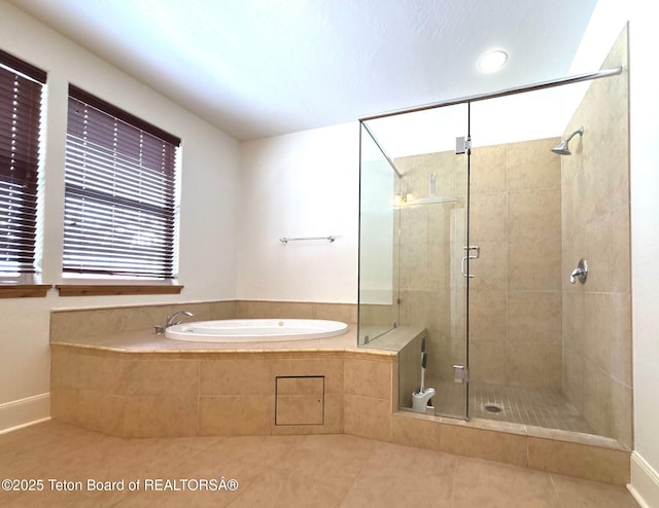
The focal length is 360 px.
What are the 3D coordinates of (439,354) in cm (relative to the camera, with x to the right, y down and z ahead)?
(68, 63, 226)

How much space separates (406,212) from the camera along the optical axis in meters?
2.80

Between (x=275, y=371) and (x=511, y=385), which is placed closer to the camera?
(x=275, y=371)

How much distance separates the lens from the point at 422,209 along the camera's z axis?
2.70m

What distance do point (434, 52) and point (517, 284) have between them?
185cm

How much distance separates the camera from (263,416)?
1984mm

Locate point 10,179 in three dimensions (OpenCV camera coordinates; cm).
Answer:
(-180, -42, 204)

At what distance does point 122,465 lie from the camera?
1.66m

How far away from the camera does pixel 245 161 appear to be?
389 centimetres

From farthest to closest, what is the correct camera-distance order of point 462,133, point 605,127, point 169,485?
point 462,133, point 605,127, point 169,485

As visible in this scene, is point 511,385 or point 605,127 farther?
point 511,385

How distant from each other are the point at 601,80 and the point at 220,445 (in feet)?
9.04

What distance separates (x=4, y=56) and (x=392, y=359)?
2734 millimetres

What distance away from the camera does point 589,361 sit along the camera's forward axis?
2.10 meters

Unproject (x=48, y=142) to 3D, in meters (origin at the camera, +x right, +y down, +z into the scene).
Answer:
(-1.71, -0.68, 2.21)

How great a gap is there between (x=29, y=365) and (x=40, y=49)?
6.15ft

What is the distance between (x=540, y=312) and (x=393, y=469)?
1872 millimetres

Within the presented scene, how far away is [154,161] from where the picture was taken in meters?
2.96

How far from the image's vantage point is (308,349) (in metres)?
2.07

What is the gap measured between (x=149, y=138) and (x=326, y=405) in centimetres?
245

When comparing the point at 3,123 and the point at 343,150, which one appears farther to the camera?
the point at 343,150

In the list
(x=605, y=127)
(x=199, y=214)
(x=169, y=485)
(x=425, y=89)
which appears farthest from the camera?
(x=199, y=214)

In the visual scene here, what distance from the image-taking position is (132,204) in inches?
109
